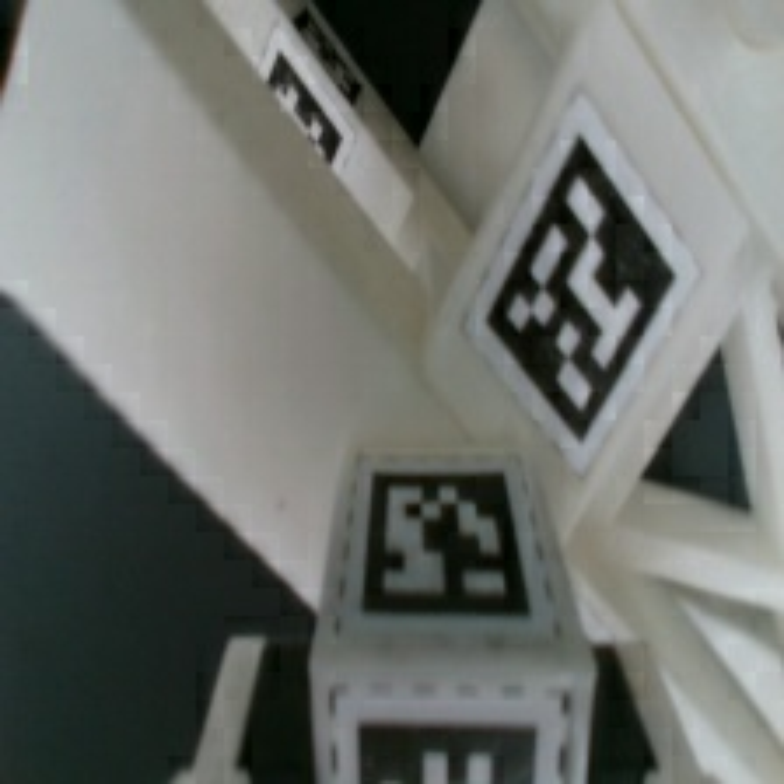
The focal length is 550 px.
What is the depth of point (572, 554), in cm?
9.7
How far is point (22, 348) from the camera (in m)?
0.189
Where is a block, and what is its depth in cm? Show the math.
Position in the image: (449, 645)
Edge pixels: (320, 617), (575, 617)
Apparent size = 575 - 320 = 255 px
True size ≈ 2.9 cm
Depth = focal length × true size / apparent size = 550 × 2.9 / 255 = 6.3 cm
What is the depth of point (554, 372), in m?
0.087
